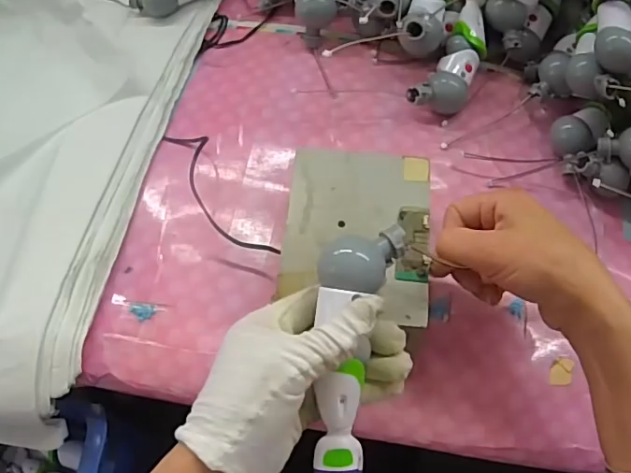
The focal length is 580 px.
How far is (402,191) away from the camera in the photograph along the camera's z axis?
1.249 ft

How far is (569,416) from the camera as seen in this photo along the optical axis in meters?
0.36

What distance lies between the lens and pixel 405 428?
1.181 feet

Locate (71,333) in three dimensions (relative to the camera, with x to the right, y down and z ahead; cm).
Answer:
(-17.2, 6.3, 37.6)

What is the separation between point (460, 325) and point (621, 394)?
0.439 ft

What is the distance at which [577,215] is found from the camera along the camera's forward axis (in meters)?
0.43

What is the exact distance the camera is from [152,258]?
41.6cm

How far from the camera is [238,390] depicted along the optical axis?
0.27m

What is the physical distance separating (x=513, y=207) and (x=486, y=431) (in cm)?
14.9

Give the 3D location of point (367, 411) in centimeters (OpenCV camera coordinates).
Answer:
(3.4, 11.4, 36.2)

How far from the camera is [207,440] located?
26.0 cm

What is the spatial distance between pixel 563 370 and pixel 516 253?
0.411 feet

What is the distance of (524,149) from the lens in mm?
465

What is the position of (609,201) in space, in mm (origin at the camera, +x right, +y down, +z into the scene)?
(243, -39, 435)

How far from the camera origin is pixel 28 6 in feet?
1.81

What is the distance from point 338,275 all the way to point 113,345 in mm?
184

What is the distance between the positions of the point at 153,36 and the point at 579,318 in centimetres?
44.5

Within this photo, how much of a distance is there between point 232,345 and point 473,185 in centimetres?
24.5
